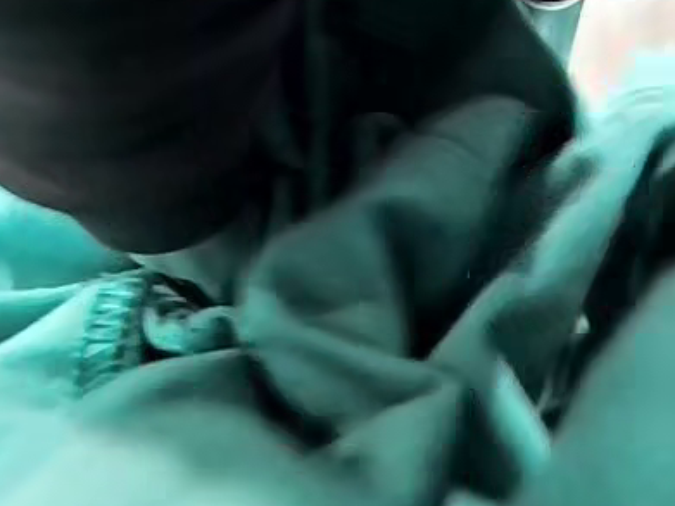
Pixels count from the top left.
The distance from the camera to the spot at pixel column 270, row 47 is 8 cm.
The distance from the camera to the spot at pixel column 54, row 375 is 10 cm.
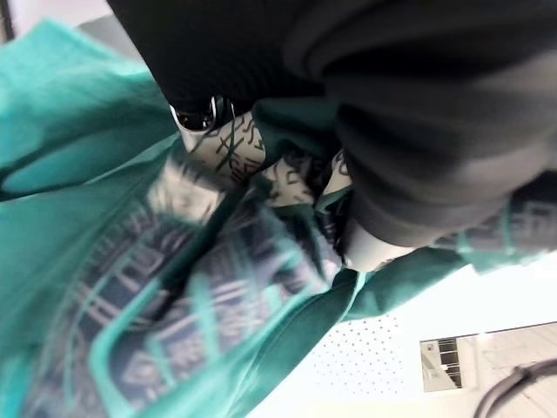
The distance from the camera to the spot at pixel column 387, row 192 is 6 cm.
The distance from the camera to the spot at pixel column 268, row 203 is 7 cm.
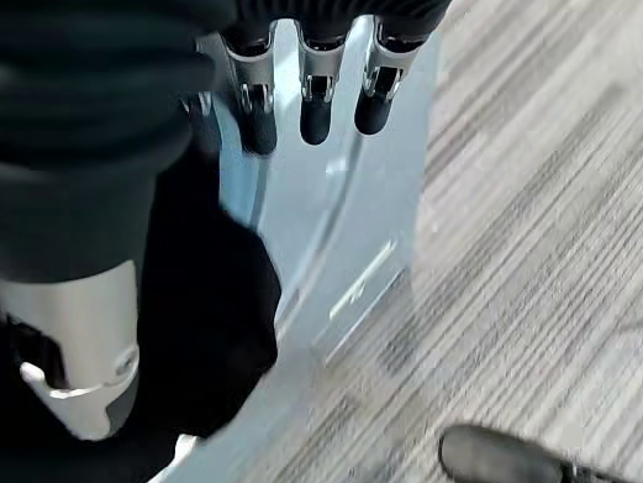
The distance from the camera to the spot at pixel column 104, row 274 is 6 cm.
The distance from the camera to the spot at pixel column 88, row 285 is 6 cm.
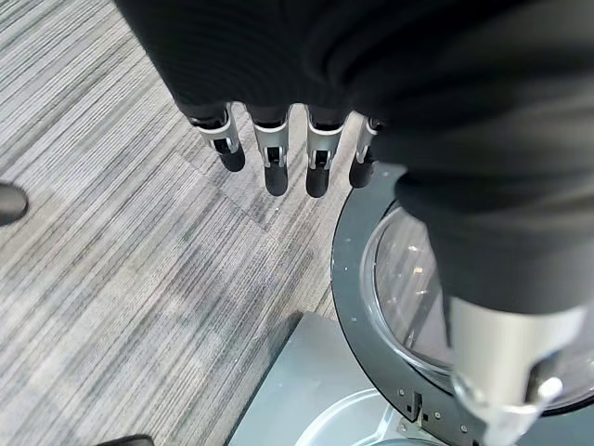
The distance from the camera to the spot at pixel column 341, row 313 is 47 cm.
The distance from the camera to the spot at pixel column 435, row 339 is 36 cm.
